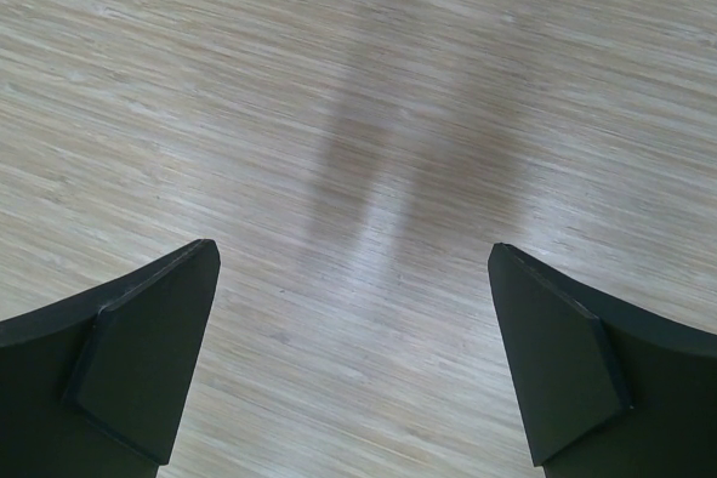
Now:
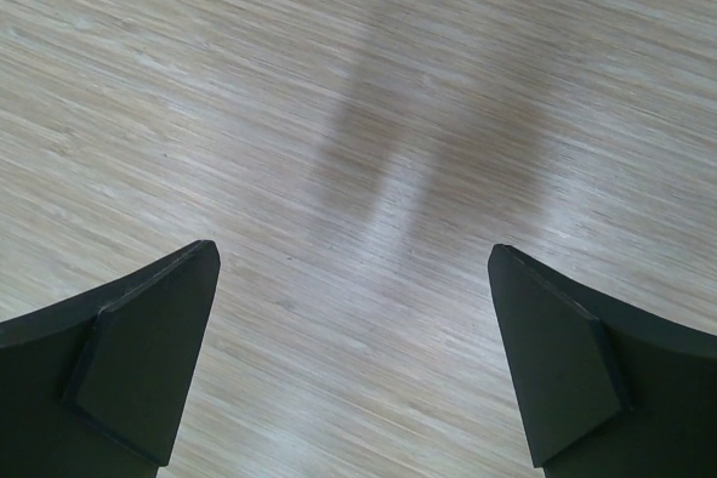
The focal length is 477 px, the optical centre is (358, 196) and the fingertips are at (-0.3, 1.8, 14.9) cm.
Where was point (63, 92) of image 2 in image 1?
[58, 142]
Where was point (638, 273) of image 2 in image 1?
[617, 284]
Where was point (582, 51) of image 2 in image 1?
[545, 80]
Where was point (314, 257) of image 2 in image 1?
[306, 288]
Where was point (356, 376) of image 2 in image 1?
[354, 405]
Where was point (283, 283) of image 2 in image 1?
[277, 316]
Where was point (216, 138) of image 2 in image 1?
[207, 178]
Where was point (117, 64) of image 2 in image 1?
[110, 113]
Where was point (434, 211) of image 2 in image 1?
[419, 236]
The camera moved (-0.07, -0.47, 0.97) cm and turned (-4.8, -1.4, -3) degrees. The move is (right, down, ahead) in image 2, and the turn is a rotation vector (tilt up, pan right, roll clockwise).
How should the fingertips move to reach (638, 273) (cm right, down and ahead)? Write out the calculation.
Match in image 1: (617, 284)
Lens distortion: small
Without the rotation = (617, 284) rotated by (4.8, 1.4, 3) degrees = (625, 258)
Shift in y = 258 - 273 = -15 px
Pixels from centre = 258 - 196 = 62 px
Depth = (focal length * move down - pixels from centre * move ahead) / shift = (477 * (-0.47) - 62 * 0.97) / (-15) = (-224.19 - 60.14) / (-15) = -284.33 / (-15) = 19.0 cm
Right of the camera = (x - centre x) * depth / focal length = (638 - 358) * 19.0 / 477 = 11.2 cm
Down from the camera = (y - centre y) * depth / focal length = (273 - 196) * 19.0 / 477 = 3.1 cm
From the fingertips = (right, down, depth) - fingertips = (11.2, 3.1, 19.0) - (-0.3, 1.8, 14.9) = (11.5, 1.3, 4.1) cm
Between the fingers? no
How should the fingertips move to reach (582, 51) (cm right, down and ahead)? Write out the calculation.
Match in image 1: (545, 80)
Lens distortion: small, but there's too little parallax to triangulate reliably
Depth by eye ≈ 18.0 cm
Right of the camera = (x - centre x) * depth / focal length = (582 - 358) * 18.0 / 477 = 8.5 cm
Down from the camera = (y - centre y) * depth / focal length = (51 - 196) * 18.0 / 477 = -5.5 cm
From the fingertips = (right, down, depth) - fingertips = (8.5, -5.5, 18.0) - (-0.3, 1.8, 14.9) = (8.8, -7.3, 3.1) cm
Between the fingers? no
